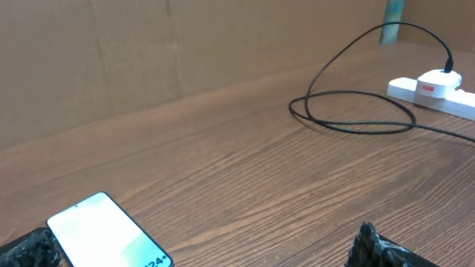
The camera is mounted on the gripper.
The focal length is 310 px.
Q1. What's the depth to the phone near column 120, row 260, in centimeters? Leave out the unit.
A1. 29

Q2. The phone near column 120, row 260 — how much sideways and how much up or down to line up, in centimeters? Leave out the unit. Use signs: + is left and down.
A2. [8, 16]

